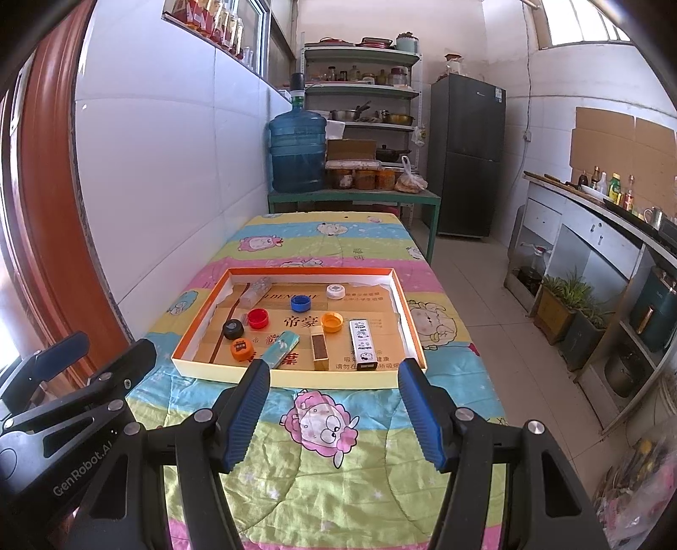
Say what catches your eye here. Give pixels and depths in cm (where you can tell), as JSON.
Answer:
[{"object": "white box", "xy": [363, 343], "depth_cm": 32.3}, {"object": "shallow orange-rimmed box tray", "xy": [408, 323], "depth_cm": 34.2}, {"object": "counter", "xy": [601, 237]}, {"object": "gold box", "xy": [319, 350], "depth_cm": 30.5}, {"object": "teal box", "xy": [279, 347], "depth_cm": 31.4}, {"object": "clear packet", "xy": [256, 291]}]

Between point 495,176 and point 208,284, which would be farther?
point 495,176

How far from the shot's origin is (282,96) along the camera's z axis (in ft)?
3.848

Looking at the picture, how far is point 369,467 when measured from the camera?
20.1 cm

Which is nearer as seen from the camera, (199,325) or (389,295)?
(199,325)

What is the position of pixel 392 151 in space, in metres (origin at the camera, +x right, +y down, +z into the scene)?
(0.501, -1.280, 2.012)

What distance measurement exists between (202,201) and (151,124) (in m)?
0.247

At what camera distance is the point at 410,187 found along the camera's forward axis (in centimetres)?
112.2

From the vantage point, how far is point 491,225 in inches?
83.94

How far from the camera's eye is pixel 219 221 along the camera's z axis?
24.78 inches

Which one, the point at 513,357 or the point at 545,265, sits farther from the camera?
the point at 545,265

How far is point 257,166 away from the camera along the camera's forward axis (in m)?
0.905

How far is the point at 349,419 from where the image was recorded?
0.810 ft

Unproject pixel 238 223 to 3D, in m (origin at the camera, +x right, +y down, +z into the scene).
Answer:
(-0.311, -0.230, 0.766)

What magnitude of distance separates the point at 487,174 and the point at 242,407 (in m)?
2.429

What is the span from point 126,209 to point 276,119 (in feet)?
3.080

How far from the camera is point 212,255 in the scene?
0.594 m

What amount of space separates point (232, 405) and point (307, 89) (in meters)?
2.438
